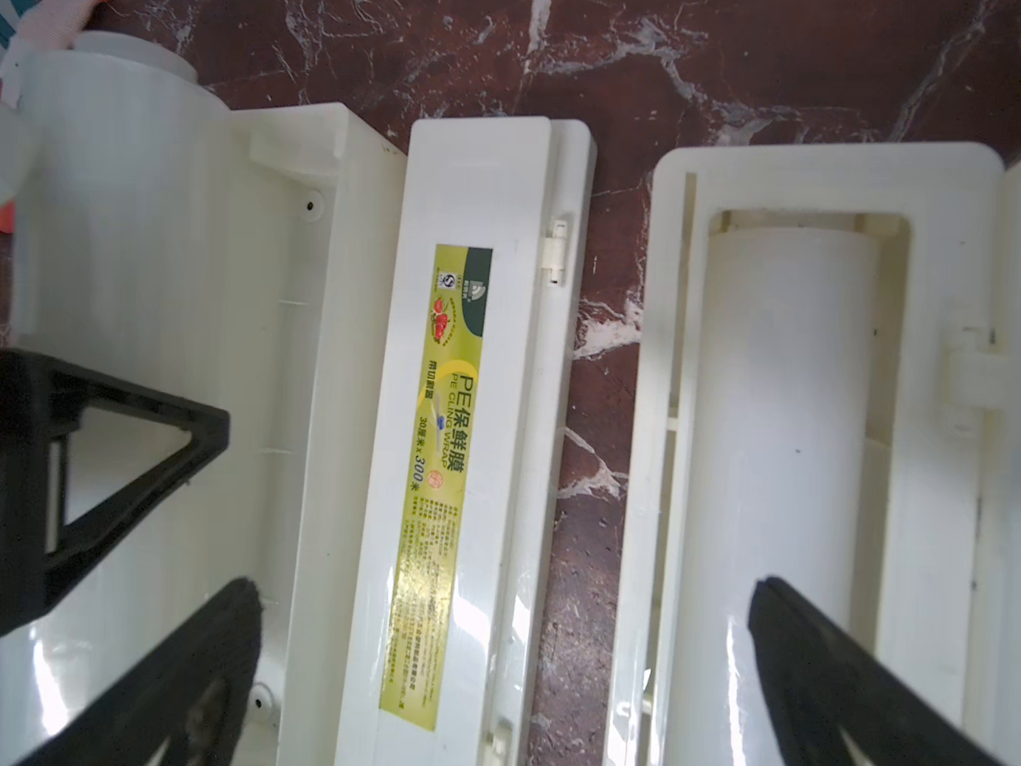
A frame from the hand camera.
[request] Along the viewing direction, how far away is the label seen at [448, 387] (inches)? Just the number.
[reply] 9.3
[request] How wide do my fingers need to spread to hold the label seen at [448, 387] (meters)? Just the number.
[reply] 0.029
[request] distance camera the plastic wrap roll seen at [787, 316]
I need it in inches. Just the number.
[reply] 6.2
